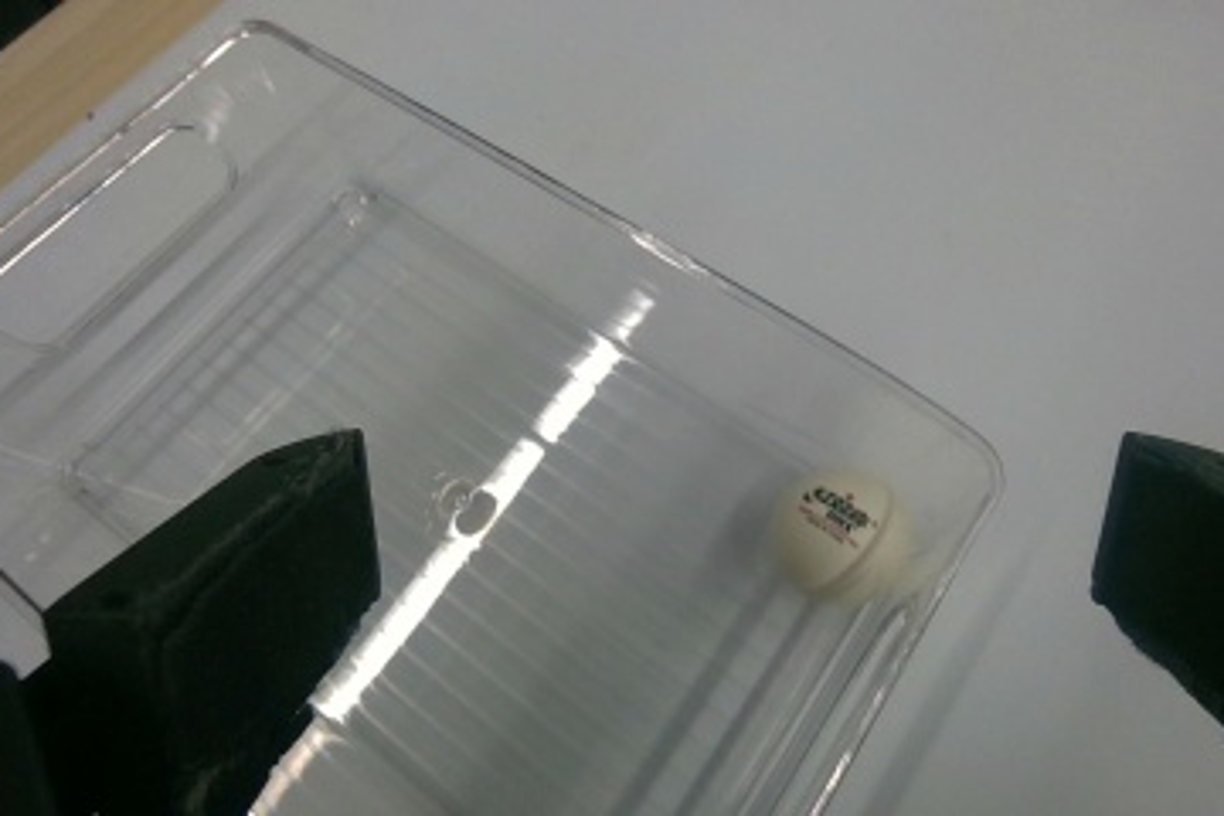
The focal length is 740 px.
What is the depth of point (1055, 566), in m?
0.242
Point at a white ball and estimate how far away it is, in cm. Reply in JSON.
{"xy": [841, 545], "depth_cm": 20.0}
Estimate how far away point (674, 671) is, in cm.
23.3
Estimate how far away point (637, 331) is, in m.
0.276
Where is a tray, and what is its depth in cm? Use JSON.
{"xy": [297, 270], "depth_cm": 29.0}
